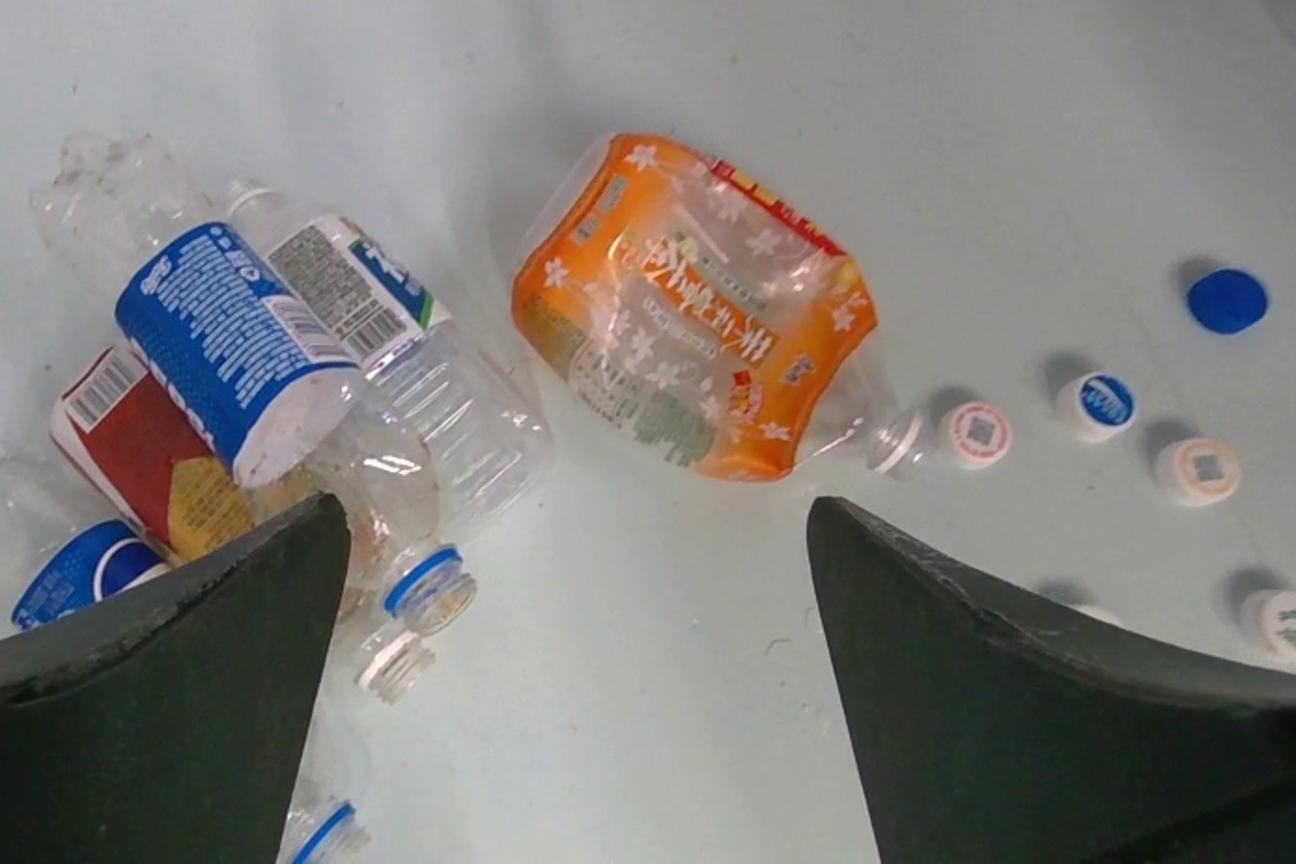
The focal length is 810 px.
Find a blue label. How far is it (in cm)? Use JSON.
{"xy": [107, 557], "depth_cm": 31.3}
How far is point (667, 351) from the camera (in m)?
0.339
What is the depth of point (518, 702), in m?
0.343
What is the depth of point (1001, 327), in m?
0.386
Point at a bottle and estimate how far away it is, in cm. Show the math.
Position in the image: (452, 396)
Edges: (303, 202), (515, 500)
Size in pixels = √((515 − 303)² + (500 − 202)²) = 366 px
Physical size ≈ 15.6 cm
Depth = focal length × physical size / size in pixels = 810 × 15.6 / 366 = 34.5 cm
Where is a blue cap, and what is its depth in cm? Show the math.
Position in the image: (1227, 303)
Edges: (1198, 320), (1257, 280)
Size in pixels = √((1257 − 1198)² + (320 − 280)²) = 71 px
Physical size ≈ 3.2 cm
Depth = focal length × physical size / size in pixels = 810 × 3.2 / 71 = 36.5 cm
